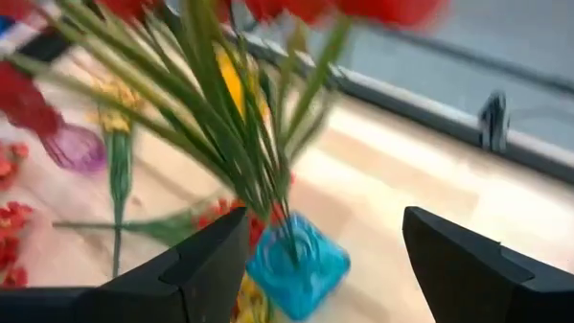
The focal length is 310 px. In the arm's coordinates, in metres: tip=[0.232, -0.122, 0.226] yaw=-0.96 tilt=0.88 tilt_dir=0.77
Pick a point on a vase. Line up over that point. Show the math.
Vase: pixel (302, 265)
Spot straight below the gripper: (357, 300)
Gap right in the image ~ -0.034 m
Gap up in the image ~ 0.012 m
Image right, in the arm's axes = (cos(yaw), sin(yaw)) = (cos(-0.96), sin(-0.96)) = (0.574, -0.819)
Image up, in the arm's axes = (-sin(yaw), cos(yaw)) = (0.819, 0.574)
Move = gap right * image right + gap up * image up = -0.034 * (0.574, -0.819) + 0.012 * (0.819, 0.574) = (-0.010, 0.035) m
Goal = tip + move = (0.232, -0.122) + (-0.010, 0.035) = (0.222, -0.087) m
Distance to move = sqrt((-0.010)**2 + 0.035**2) = 0.036 m
Lined up already (within 0.02 m)? 0.036 >= 0.02, so no
